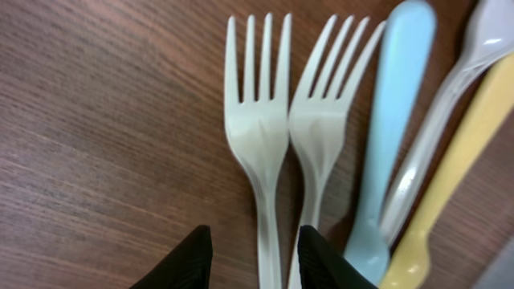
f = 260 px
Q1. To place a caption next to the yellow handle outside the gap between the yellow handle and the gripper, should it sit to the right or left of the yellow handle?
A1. right

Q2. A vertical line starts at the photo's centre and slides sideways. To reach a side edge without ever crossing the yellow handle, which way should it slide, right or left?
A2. left

